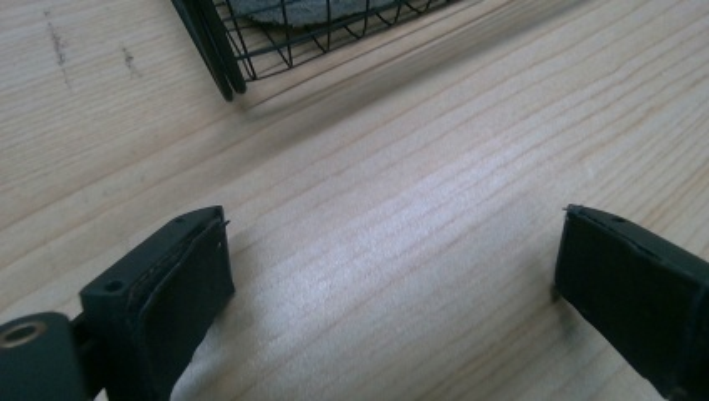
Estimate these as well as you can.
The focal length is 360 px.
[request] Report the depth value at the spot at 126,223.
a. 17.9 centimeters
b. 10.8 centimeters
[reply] b. 10.8 centimeters
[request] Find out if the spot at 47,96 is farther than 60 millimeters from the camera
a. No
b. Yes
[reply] b. Yes
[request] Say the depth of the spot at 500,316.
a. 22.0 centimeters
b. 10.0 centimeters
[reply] b. 10.0 centimeters
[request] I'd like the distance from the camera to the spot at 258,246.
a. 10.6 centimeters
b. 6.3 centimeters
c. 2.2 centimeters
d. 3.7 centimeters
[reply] a. 10.6 centimeters
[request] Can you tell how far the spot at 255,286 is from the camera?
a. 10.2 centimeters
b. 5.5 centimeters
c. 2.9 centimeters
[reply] a. 10.2 centimeters
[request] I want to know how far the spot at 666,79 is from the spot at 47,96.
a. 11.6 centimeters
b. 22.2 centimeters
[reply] b. 22.2 centimeters
